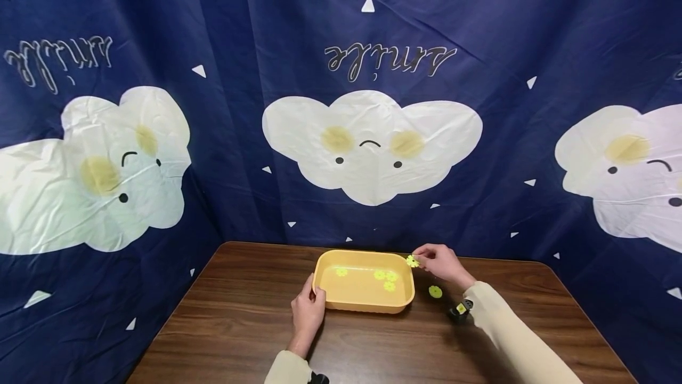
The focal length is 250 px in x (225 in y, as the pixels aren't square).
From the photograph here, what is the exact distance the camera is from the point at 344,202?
0.659 metres

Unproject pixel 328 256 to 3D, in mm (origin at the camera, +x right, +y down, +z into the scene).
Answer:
(-61, 203, 701)

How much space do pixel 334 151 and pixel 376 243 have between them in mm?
358

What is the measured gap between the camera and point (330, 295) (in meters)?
0.620

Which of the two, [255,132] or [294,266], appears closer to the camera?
[255,132]

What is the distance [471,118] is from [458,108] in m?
0.039

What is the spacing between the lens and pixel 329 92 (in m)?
0.480

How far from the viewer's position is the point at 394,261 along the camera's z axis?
2.459 feet

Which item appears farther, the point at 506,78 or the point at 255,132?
the point at 255,132

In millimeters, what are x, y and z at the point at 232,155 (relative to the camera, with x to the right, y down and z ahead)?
(-287, -96, 611)

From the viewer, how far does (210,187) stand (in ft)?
2.240

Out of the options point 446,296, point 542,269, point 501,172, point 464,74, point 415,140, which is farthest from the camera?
point 542,269

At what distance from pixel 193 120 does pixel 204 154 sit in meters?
0.093

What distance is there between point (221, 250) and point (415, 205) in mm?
601

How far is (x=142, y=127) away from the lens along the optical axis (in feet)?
1.698

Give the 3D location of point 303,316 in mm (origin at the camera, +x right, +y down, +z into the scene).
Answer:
(-96, 286, 517)

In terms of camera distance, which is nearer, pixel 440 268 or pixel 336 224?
pixel 440 268

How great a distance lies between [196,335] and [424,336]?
0.510 m

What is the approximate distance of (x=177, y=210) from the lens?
592mm

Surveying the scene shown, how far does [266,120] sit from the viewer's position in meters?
0.529

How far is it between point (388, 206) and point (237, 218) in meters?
0.435

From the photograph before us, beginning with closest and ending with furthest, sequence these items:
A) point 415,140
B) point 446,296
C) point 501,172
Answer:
1. point 415,140
2. point 501,172
3. point 446,296

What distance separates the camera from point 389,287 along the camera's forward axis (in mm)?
666
